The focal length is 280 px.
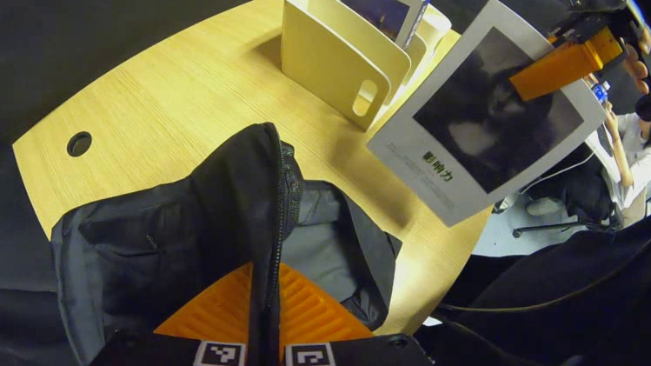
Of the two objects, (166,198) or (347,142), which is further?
(347,142)

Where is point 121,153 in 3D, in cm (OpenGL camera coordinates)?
(-34.8, 5.3, -38.2)

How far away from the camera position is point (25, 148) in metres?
0.318

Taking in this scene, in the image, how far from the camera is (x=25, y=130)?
12.55 inches

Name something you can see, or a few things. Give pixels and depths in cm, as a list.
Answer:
- wooden table [195, 93]: 46.1 cm
- cream bookshelf [343, 57]: 38.7 cm
- desk [450, 240]: 46.7 cm
- black schoolbag [195, 232]: 32.1 cm

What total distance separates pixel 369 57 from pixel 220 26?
0.397 meters

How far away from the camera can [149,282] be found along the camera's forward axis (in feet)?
0.907

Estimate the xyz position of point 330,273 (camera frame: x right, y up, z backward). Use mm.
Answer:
(12, -145, -377)

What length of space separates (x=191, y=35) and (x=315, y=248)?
23.65 inches

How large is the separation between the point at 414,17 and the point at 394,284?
1.571ft

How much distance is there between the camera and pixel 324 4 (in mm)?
399

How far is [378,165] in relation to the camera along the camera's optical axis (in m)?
0.487

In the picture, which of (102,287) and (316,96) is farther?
(316,96)

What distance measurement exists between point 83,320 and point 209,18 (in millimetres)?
768

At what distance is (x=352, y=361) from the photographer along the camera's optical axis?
0.220 ft

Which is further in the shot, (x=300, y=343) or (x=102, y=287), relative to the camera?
(x=102, y=287)

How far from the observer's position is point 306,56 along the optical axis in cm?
44.0

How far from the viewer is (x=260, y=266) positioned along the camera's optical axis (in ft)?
0.404
